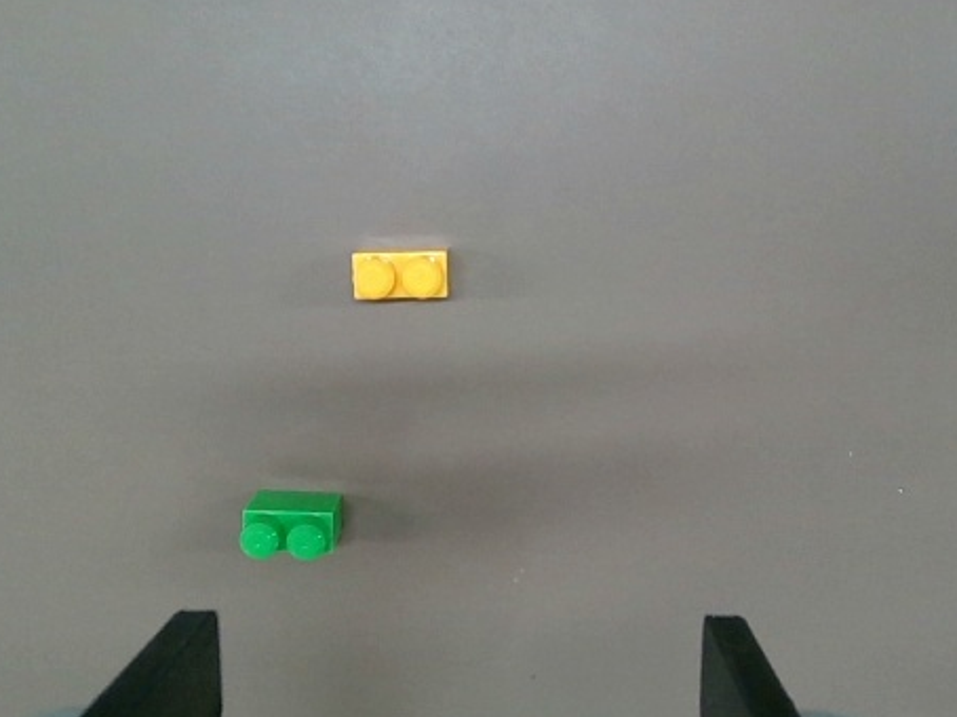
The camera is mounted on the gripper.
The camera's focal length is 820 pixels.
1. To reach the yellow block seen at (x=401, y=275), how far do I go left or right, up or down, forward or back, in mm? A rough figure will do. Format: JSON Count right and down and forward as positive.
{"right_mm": -66, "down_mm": -61, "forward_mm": 381}
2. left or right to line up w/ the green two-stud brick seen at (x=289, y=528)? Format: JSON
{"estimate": "left"}
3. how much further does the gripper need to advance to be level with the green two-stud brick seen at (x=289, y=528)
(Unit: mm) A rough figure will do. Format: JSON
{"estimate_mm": 398}
